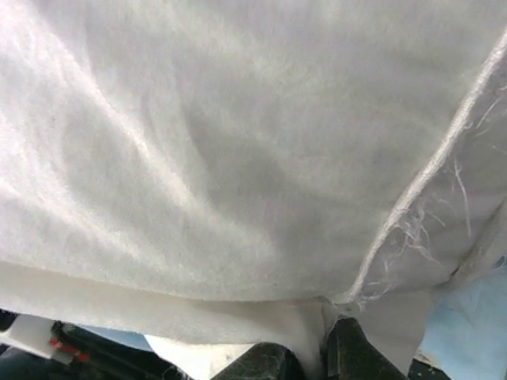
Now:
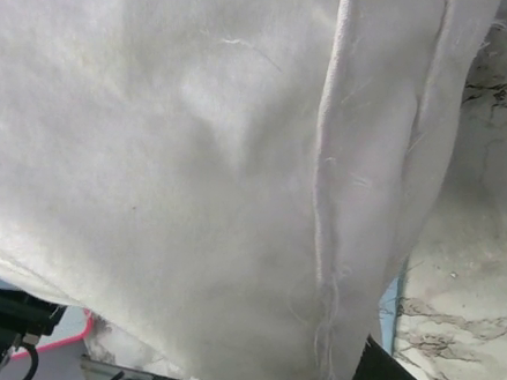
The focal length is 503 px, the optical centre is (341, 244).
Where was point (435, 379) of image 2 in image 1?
[501, 335]
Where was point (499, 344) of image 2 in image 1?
out of view
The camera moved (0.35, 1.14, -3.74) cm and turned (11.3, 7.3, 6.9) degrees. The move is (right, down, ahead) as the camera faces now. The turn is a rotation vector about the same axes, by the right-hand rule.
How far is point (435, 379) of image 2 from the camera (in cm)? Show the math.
In image 1: (501, 335)
Lens distortion: small
With the camera's turn undone = (501, 335) rotated by (-11.3, -7.3, -6.9) degrees = (455, 421)
Parallax in y = 421 - 379 = 42 px
Pixels from centre = 421 - 244 = 177 px
Depth = (focal length × move down - pixels from centre × move ahead) / parallax = (503 × 1.14 - 177 × (-3.74)) / 42 = (573.42 - (-661.98)) / 42 = 1235.4 / 42 = 29.4 cm
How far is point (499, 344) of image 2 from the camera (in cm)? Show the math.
In image 1: out of view, so can't triangulate
Depth by eye ≈ 26.2 cm
